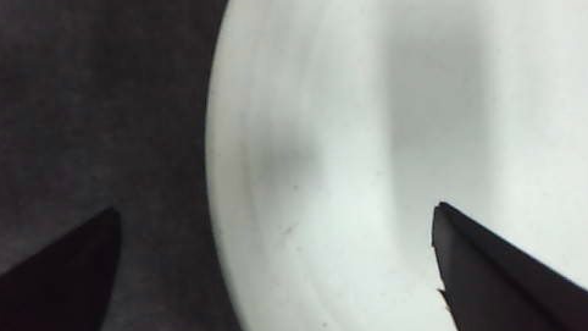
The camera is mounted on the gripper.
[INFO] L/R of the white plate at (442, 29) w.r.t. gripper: right
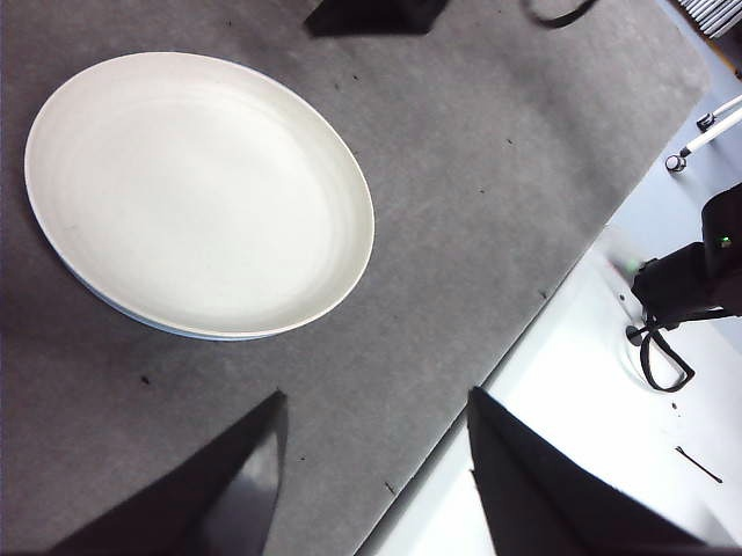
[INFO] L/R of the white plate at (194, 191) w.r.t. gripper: left
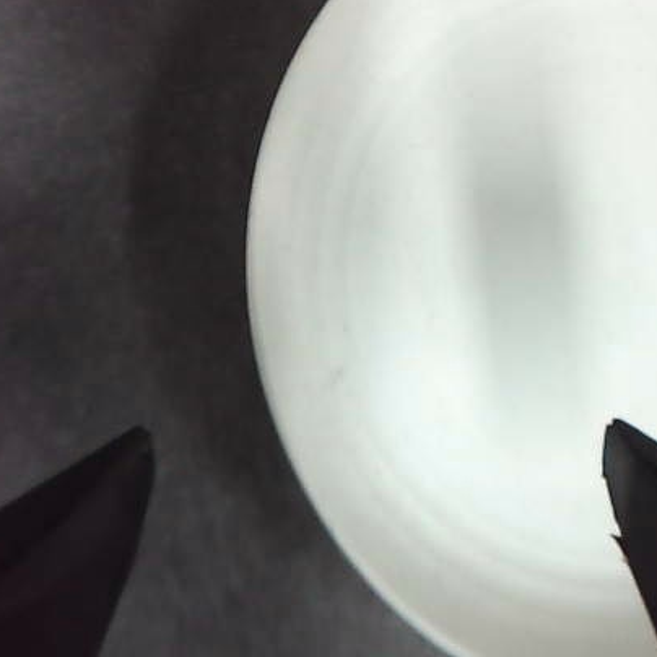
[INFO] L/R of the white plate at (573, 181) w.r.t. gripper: right
